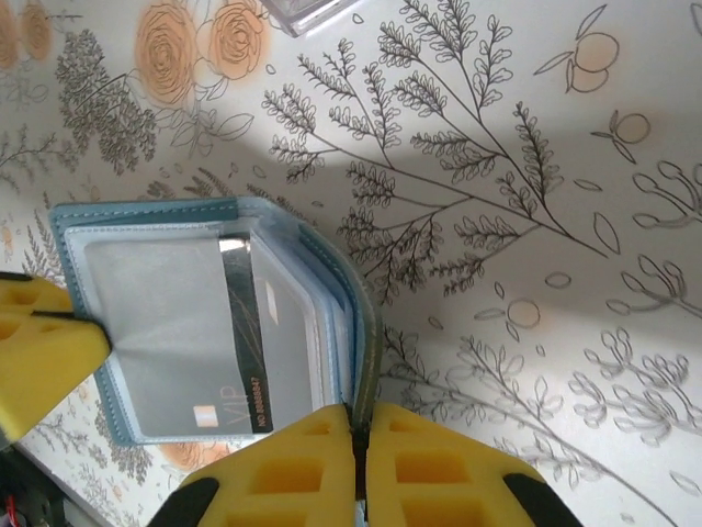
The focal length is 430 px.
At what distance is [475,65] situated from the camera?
0.117 meters

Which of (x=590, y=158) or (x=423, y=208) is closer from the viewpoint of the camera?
(x=590, y=158)

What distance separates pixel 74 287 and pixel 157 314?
2.8 centimetres

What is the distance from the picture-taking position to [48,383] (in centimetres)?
14.0

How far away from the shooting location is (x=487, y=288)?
128 millimetres

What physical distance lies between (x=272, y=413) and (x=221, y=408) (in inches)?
1.00

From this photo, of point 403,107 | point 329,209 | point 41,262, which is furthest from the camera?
point 41,262

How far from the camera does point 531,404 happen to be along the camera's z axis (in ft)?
0.422

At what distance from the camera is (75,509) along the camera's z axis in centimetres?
33.7

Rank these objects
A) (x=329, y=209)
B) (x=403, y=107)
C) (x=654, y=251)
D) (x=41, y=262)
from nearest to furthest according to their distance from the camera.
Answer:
1. (x=654, y=251)
2. (x=403, y=107)
3. (x=329, y=209)
4. (x=41, y=262)

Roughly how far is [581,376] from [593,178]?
54 mm

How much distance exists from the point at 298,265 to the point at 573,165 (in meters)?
0.075

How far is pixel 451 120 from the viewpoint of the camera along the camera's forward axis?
0.124 metres

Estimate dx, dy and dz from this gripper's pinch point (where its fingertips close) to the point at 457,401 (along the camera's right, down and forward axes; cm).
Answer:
(3.3, 1.0, 4.8)

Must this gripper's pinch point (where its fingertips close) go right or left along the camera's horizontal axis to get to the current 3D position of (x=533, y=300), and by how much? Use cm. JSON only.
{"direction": "right", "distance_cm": 5.0}

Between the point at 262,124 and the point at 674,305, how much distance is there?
0.140 meters

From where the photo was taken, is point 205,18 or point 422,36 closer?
point 422,36

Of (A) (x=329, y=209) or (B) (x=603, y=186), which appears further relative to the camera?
(A) (x=329, y=209)

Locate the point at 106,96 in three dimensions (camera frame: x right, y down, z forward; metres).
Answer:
(-0.120, -0.081, 0.205)

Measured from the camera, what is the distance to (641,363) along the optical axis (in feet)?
0.365

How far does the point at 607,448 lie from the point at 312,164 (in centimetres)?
12.7

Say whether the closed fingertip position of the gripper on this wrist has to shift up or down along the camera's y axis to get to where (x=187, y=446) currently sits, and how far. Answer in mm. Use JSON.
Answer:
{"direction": "down", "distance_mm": 64}

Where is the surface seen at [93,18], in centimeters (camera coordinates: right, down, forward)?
(-12.2, -11.4, 19.8)

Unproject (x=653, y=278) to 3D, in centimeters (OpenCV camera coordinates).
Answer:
(7.5, 0.4, 10.6)

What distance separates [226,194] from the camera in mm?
177

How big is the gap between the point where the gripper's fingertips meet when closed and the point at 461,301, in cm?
5.7

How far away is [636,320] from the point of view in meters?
0.110
